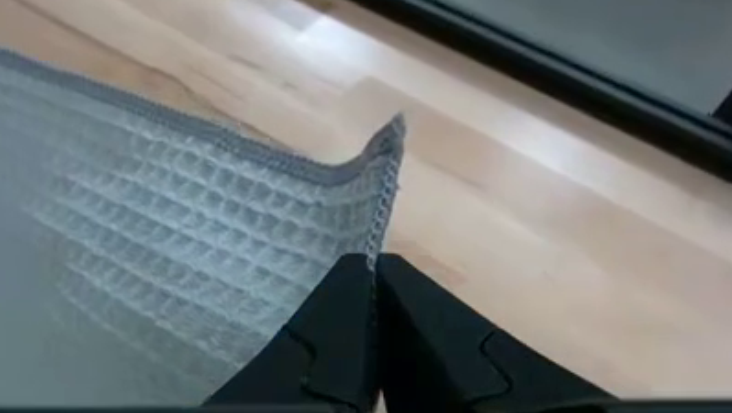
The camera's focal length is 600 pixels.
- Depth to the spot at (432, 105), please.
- 346 mm.
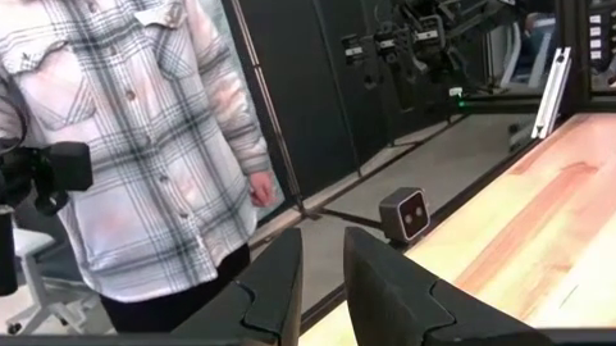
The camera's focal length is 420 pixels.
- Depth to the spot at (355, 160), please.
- 2861 mm.
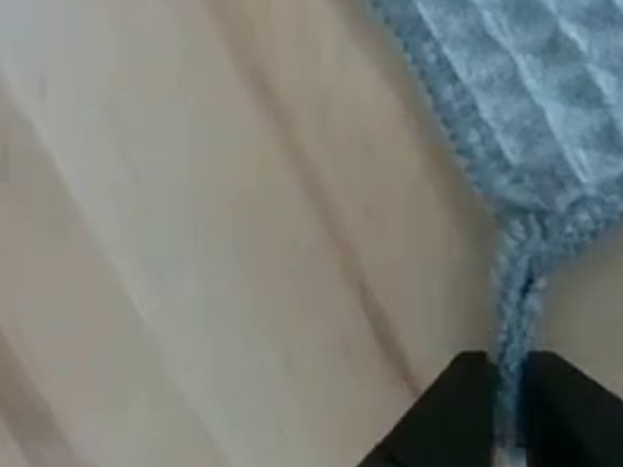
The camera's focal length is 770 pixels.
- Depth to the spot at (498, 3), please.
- 95 mm.
